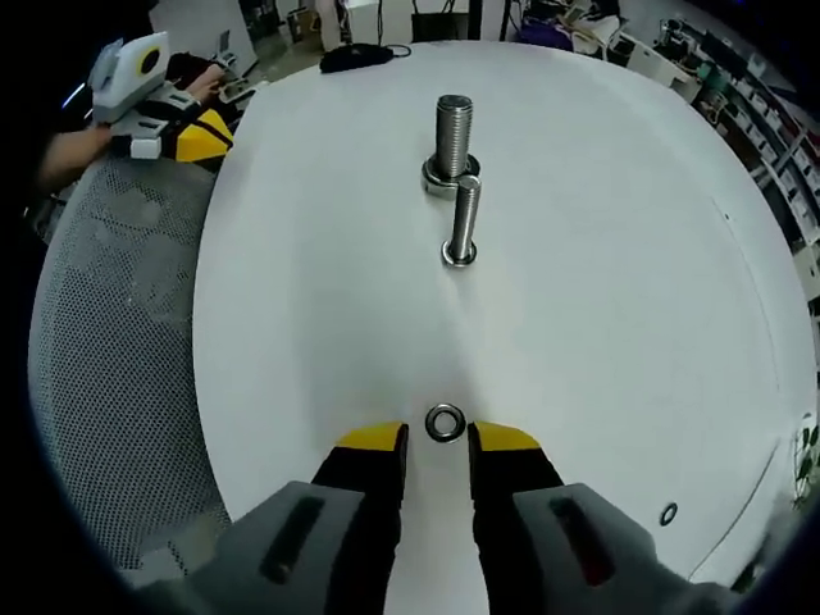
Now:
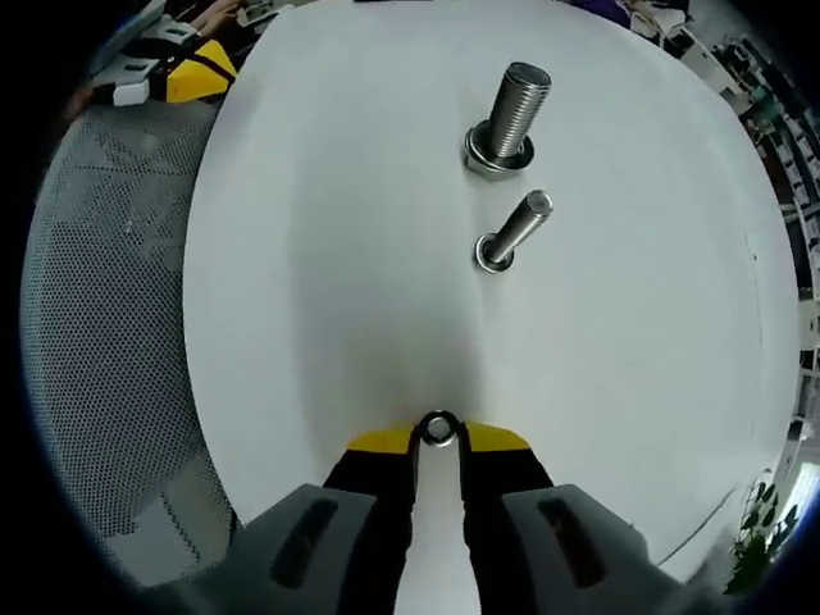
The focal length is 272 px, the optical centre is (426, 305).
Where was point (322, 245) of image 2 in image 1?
[314, 269]
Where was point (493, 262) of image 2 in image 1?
[459, 258]
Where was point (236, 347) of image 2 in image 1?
[240, 365]
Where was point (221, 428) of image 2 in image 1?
[223, 447]
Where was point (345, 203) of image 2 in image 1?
[331, 234]
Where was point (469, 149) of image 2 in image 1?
[426, 176]
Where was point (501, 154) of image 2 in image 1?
[453, 174]
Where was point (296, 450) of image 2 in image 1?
[296, 459]
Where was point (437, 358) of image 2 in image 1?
[422, 349]
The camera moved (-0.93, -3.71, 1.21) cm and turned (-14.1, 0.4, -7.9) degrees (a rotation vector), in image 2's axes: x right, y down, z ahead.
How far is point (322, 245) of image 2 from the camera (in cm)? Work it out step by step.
Same point in image 1: (314, 269)
Lens distortion: small
Without the rotation = (314, 269) rotated by (14.1, -0.4, 7.9) degrees = (315, 180)
Parallax in y = 180 - 245 = -65 px
Pixels from centre = 180 - 305 = -125 px
Depth = (focal length * move down - pixels from centre * move ahead) / parallax = (272 * (-3.71) - (-125) * 1.21) / (-65) = (-1009.12 - (-151.25)) / (-65) = -857.87 / (-65) = 13.2 cm
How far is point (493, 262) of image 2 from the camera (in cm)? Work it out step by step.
Same point in image 1: (459, 258)
Lens distortion: small
Without the rotation = (459, 258) rotated by (14.1, -0.4, 7.9) degrees = (471, 190)
Parallax in y = 190 - 262 = -72 px
Pixels from centre = 190 - 305 = -115 px
Depth = (focal length * move down - pixels from centre * move ahead) / parallax = (272 * (-3.71) - (-115) * 1.21) / (-72) = (-1009.12 - (-139.15)) / (-72) = -869.97 / (-72) = 12.1 cm
